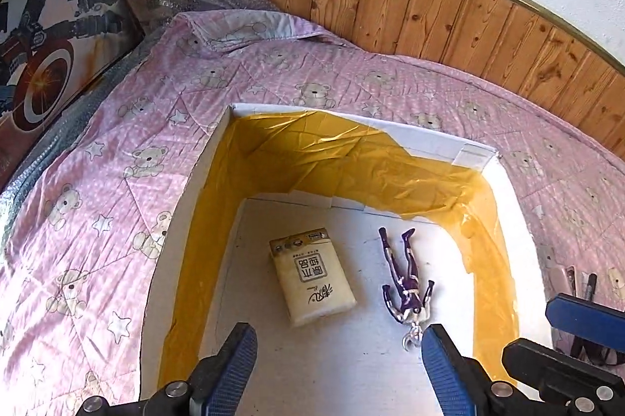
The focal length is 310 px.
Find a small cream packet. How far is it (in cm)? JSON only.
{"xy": [309, 271], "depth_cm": 25.2}
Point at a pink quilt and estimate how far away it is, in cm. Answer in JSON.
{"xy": [88, 230], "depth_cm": 26.1}
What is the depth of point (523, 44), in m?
0.413
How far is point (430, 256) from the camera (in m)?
0.303
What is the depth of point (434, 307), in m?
0.278
